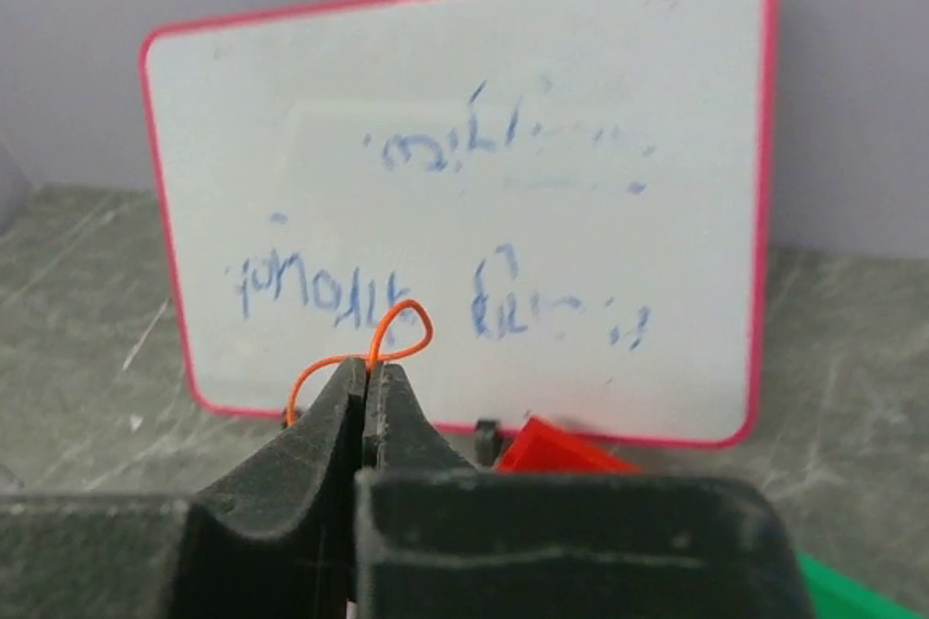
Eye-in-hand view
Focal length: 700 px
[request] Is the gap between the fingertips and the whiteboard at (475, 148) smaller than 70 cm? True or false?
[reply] true
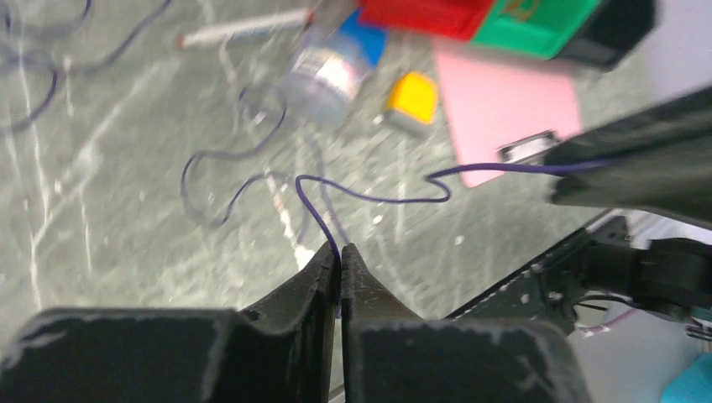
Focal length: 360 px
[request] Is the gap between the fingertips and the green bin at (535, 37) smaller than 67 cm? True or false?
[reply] true
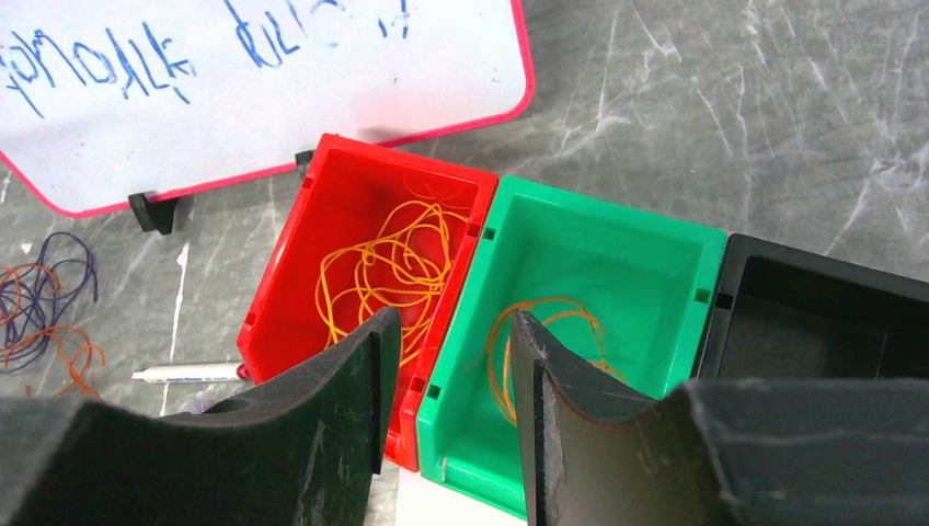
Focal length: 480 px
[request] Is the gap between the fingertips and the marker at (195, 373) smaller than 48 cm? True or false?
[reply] true
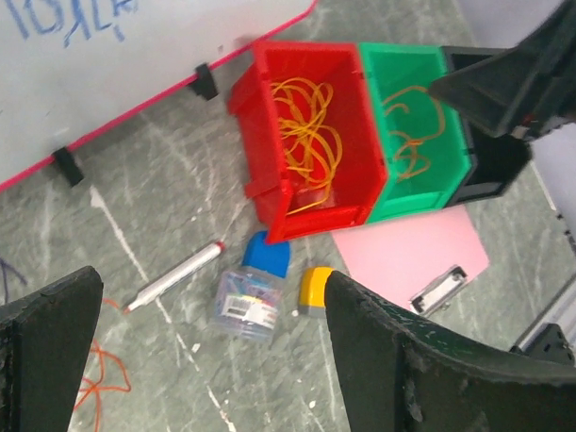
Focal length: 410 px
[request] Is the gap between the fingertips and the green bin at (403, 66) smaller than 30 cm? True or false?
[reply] false
